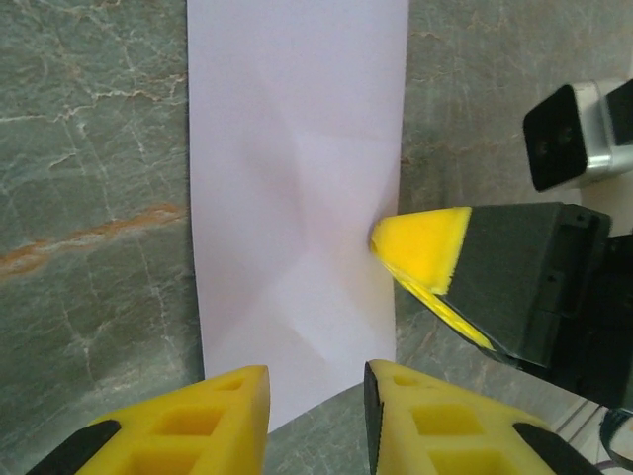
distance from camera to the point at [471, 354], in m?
0.244 m
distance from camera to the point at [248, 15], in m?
0.117 m
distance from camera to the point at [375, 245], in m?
0.162 m
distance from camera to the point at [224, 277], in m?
0.121 m
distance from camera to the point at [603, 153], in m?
0.153 m
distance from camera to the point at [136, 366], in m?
0.105 m
